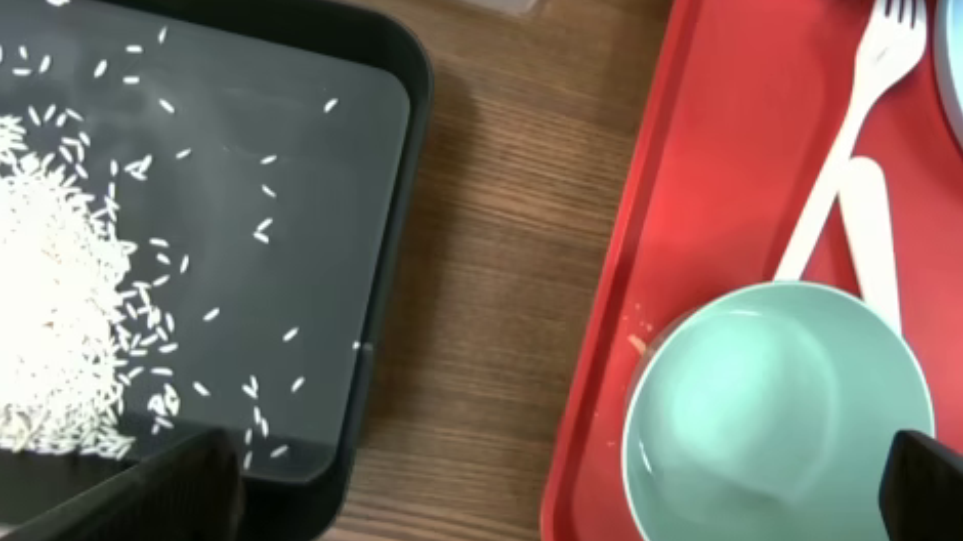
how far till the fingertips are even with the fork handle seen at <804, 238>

About 0.185 meters.

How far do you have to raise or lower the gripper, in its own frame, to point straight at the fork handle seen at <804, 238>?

Down: 0.057 meters.

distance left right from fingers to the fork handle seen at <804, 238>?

Right: 0.103 meters.

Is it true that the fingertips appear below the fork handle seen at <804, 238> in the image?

Yes.

